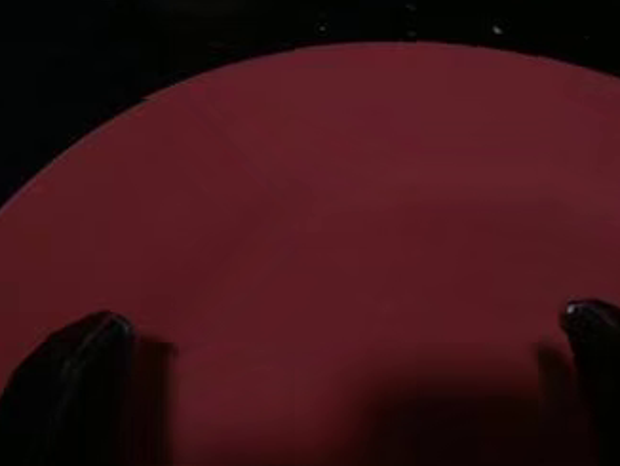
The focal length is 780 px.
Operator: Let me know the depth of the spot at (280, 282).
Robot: 0.143 m
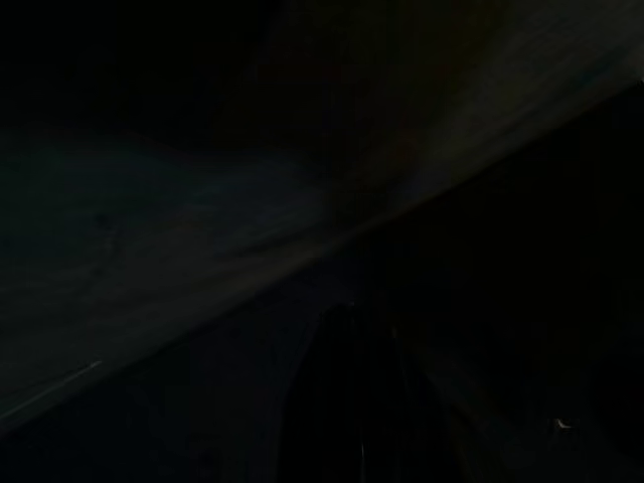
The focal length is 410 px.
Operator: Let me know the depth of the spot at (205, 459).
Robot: 0.620 m
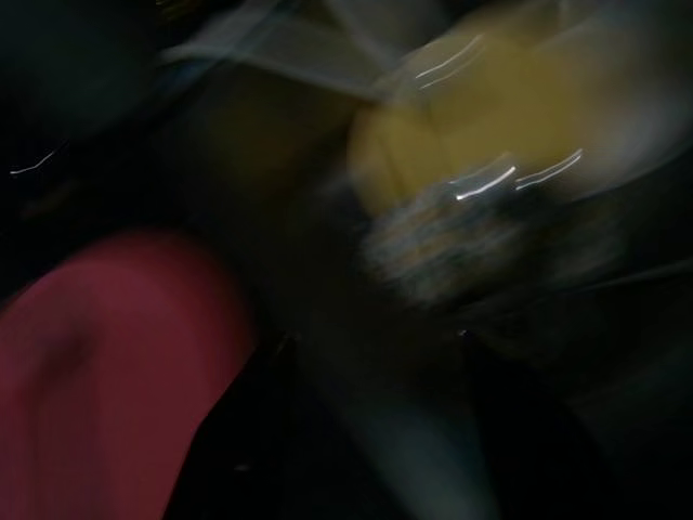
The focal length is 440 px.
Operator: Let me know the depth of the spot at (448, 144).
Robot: 0.428 m
